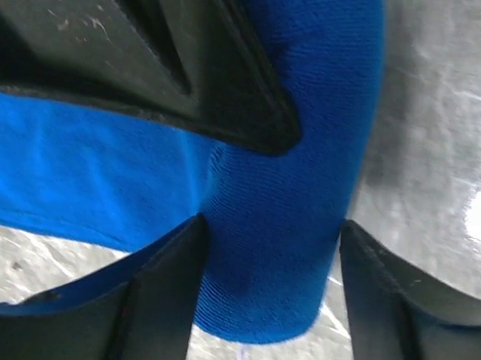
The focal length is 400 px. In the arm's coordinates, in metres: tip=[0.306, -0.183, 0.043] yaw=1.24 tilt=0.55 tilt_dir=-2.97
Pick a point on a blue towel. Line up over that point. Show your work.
Blue towel: pixel (62, 170)
Where the gripper would land: (272, 226)
Error right in the image ≈ -0.124 m
Error up in the image ≈ -0.003 m
Image right, in the arm's axes = (cos(yaw), sin(yaw)) = (cos(1.24), sin(1.24)) = (0.325, 0.946)
Image up, in the arm's axes = (-sin(yaw), cos(yaw)) = (-0.946, 0.325)
Move = error right × image right + error up × image up = -0.124 × (0.325, 0.946) + (-0.003) × (-0.946, 0.325) = (-0.037, -0.118) m
Target = tip + move = (0.306, -0.183) + (-0.037, -0.118) = (0.269, -0.301) m
Length of the move = √((-0.037)² + (-0.118)²) = 0.124 m
Lined up before the move (within 0.02 m)? 0.124 ≥ 0.02, so no
